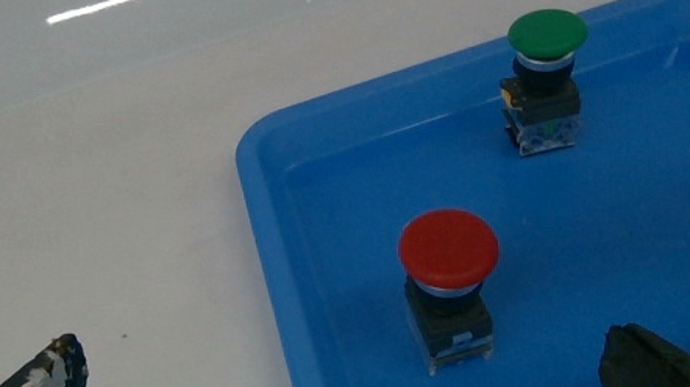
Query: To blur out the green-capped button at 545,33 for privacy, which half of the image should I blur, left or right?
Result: right
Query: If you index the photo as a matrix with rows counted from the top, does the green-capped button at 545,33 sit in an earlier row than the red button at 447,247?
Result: yes
